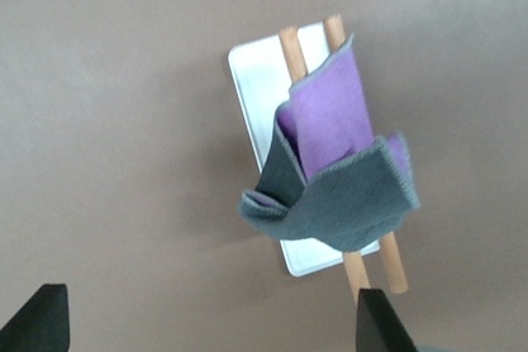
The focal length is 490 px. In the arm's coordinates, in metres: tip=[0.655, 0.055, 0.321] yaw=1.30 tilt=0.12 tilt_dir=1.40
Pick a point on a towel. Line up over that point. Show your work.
Towel: pixel (336, 182)
Spot straight below the gripper: (196, 169)
Gap right in the image ≈ 0.100 m
Gap up in the image ≈ 0.008 m (measured parallel to the ground, though from here the point appears below the landing spot)
Image right, in the arm's axes = (cos(yaw), sin(yaw)) = (cos(1.30), sin(1.30)) = (0.267, 0.964)
Image up, in the arm's axes = (-sin(yaw), cos(yaw)) = (-0.964, 0.267)
Move = gap right × image right + gap up × image up = 0.100 × (0.267, 0.964) + 0.008 × (-0.964, 0.267) = (0.019, 0.099) m
Target = tip + move = (0.655, 0.055) + (0.019, 0.099) = (0.674, 0.154) m
Distance to move = √(0.019² + 0.099²) = 0.101 m
Already lined up (within 0.02 m)? 0.101 ≥ 0.02, so no
